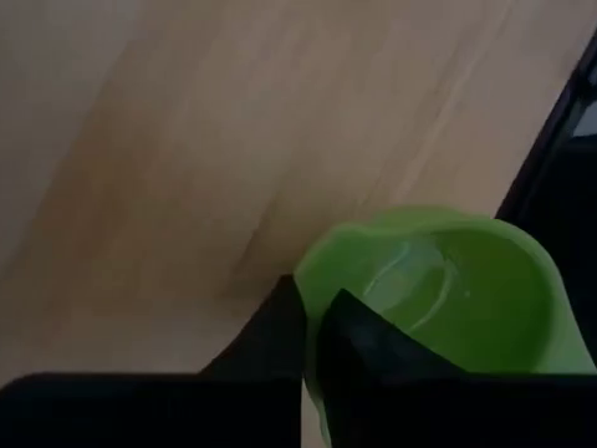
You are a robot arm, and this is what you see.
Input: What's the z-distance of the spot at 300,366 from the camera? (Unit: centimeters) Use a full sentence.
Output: The spot at 300,366 sits 6.1 cm from the camera.
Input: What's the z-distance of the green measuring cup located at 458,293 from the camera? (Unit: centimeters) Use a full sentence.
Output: The green measuring cup located at 458,293 sits 12.4 cm from the camera.
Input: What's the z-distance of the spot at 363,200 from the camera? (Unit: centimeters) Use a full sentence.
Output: The spot at 363,200 sits 12.8 cm from the camera.
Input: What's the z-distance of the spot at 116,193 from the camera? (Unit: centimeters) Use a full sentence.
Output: The spot at 116,193 sits 8.3 cm from the camera.
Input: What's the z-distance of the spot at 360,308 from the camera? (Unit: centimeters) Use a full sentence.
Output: The spot at 360,308 sits 8.4 cm from the camera.
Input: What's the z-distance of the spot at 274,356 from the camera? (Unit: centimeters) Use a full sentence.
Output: The spot at 274,356 sits 6.3 cm from the camera.
